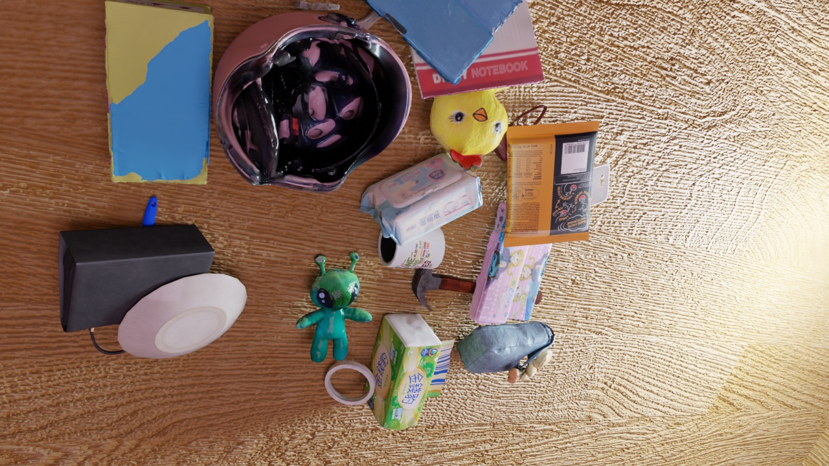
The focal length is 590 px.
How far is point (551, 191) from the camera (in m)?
1.019
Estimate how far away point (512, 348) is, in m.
1.121
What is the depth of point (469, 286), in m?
1.130
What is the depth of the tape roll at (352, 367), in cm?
109.2
